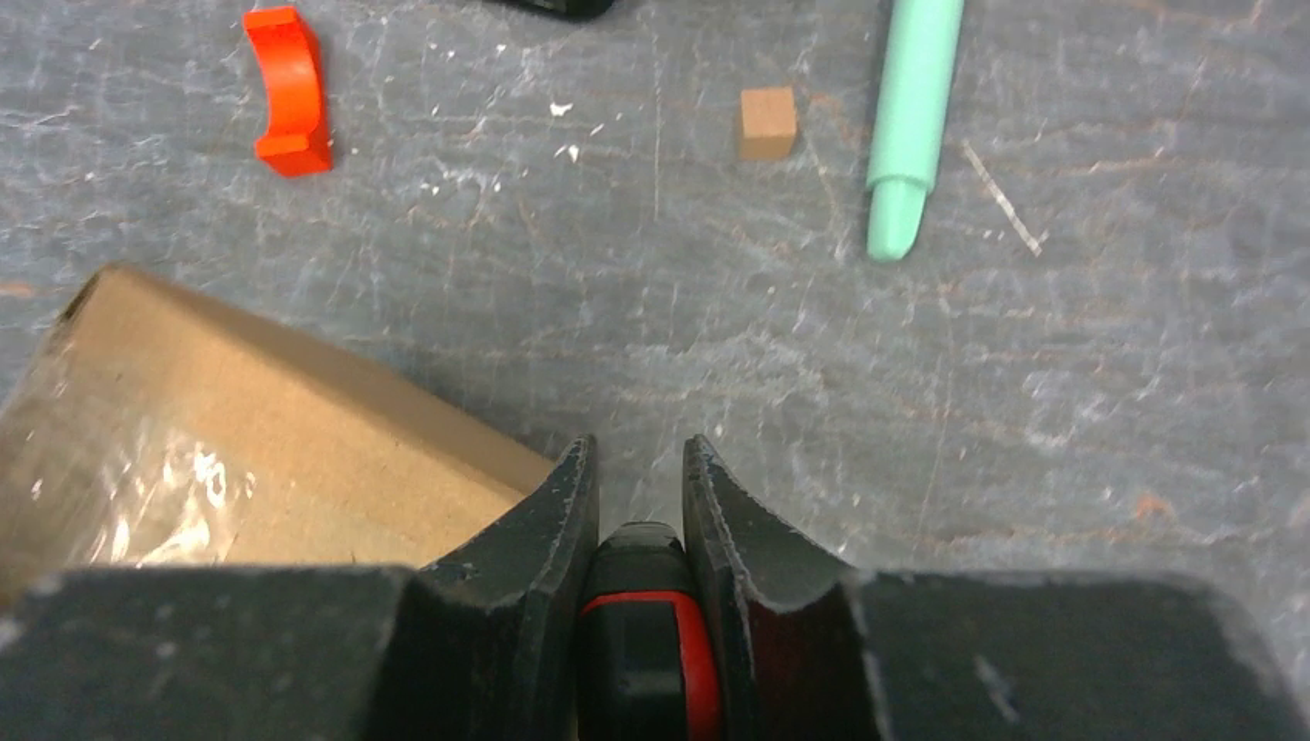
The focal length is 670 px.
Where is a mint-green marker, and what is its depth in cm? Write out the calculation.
Pixel: (916, 68)
Edges: (876, 123), (943, 133)
Size in the image = sqrt((943 - 876)**2 + (133 - 123)**2) = 68 px
Actual size ~ 3.1 cm
Distance from the camera = focal length * actual size / size in the image = 670 * 3.1 / 68 = 30.5 cm
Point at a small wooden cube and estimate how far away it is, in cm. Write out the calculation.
Pixel: (766, 101)
Edges: (768, 88), (768, 159)
Size in the image = 159 - 88 = 71 px
Actual size ~ 3.3 cm
Distance from the camera = focal length * actual size / size in the image = 670 * 3.3 / 71 = 31.1 cm
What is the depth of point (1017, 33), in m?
0.35
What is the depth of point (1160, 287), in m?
0.34
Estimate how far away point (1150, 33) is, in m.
0.35
